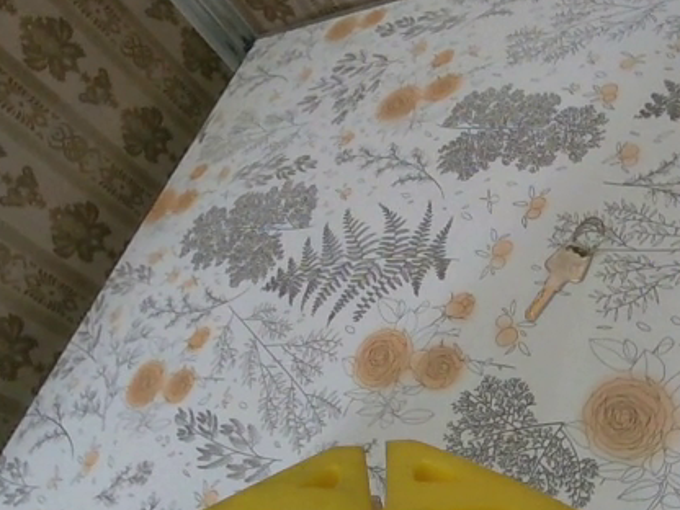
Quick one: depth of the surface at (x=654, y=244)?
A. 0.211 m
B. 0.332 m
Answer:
B
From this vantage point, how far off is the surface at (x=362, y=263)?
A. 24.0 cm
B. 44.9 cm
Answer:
B
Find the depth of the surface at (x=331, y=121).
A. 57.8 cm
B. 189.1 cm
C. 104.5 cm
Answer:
A
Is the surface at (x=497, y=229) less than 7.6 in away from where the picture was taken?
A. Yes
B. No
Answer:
B
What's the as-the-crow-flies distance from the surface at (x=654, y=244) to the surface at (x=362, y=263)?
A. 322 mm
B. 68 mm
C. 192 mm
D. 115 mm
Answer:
C
